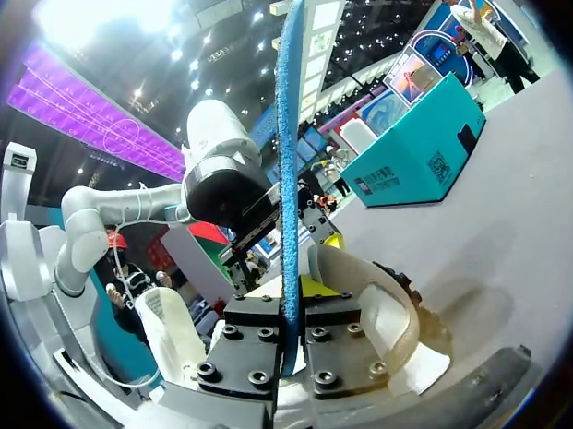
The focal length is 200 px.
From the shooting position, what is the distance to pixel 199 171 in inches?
6.36

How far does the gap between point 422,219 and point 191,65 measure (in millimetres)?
6363

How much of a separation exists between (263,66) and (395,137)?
7.389 meters

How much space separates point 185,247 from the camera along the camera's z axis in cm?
463.0

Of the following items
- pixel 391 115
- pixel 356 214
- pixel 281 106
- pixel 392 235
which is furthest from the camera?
pixel 391 115

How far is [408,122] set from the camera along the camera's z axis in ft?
0.764

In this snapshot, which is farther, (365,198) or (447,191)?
(365,198)

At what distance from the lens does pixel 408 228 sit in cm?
27.4

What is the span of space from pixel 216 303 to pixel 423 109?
530.6 cm

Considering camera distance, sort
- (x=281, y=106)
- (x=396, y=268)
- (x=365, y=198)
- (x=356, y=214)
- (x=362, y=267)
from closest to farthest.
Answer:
(x=281, y=106) < (x=362, y=267) < (x=396, y=268) < (x=365, y=198) < (x=356, y=214)

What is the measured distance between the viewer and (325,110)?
786.3cm

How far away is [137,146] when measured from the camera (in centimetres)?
469.4

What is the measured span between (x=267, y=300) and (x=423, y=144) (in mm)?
302

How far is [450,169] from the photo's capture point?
232 millimetres

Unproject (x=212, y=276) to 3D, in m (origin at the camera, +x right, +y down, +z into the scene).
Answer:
(-1.869, 1.573, 4.547)

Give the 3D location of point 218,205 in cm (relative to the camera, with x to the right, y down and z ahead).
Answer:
(-6.6, -0.9, 18.2)

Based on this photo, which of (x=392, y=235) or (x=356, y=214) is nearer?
(x=392, y=235)

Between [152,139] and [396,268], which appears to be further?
[152,139]

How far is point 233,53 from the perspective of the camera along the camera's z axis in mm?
4352

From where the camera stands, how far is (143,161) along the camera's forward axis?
17.708 ft

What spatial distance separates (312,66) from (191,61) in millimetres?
4748

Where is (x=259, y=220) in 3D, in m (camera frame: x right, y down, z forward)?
(-0.029, 0.007, 0.209)

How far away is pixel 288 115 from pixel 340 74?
950.5 cm
